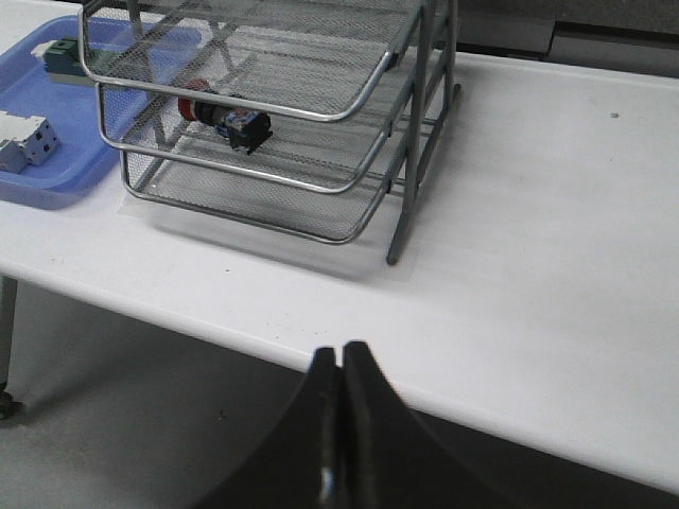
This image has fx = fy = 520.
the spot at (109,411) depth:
124cm.
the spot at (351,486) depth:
9cm.
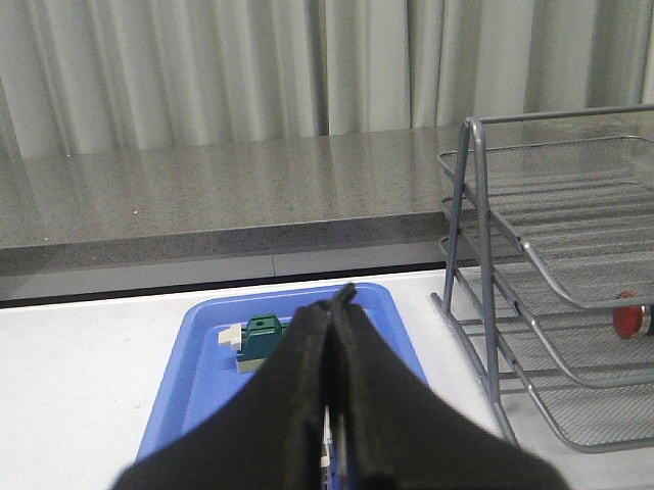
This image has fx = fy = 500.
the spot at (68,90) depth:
121cm.
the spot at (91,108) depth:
125cm.
